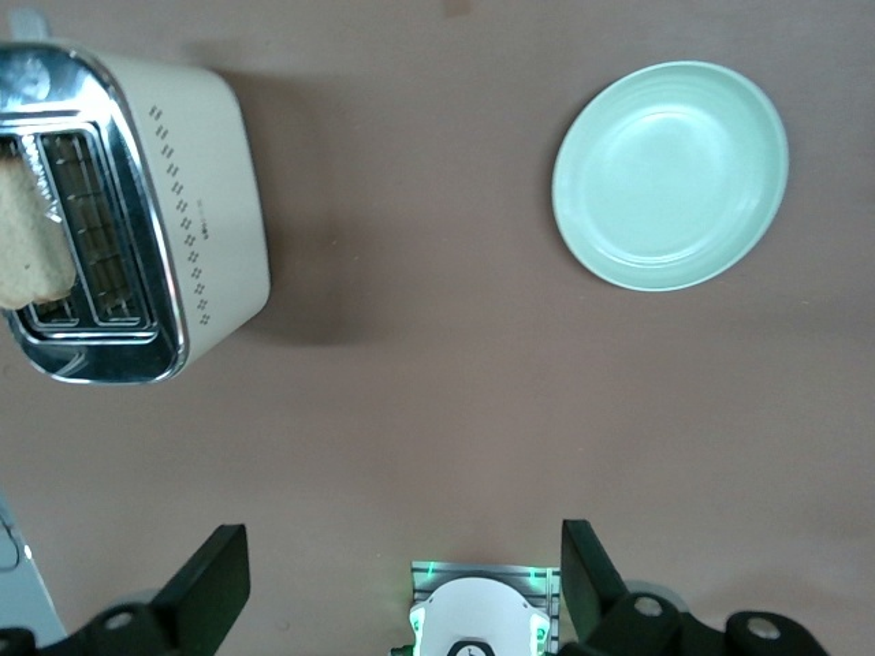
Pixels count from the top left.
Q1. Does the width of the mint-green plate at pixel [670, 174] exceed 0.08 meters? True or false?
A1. True.

